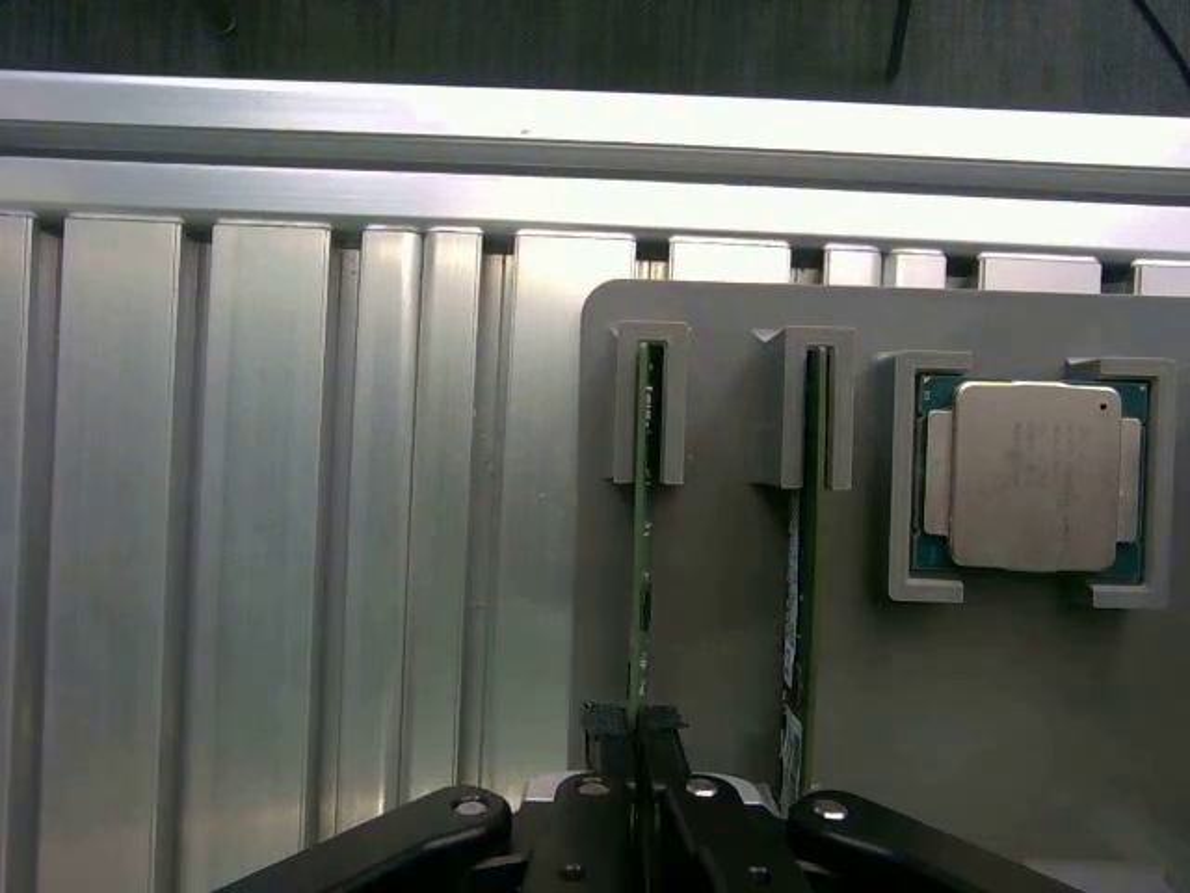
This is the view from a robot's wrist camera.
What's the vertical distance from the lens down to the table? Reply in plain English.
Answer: The camera is at 18.4cm.
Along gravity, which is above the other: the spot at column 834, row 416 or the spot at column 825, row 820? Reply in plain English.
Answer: It's the spot at column 825, row 820.
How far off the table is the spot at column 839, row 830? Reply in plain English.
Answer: It's 8.5cm up.
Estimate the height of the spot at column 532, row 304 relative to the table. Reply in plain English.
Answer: Its height is 0.0cm.
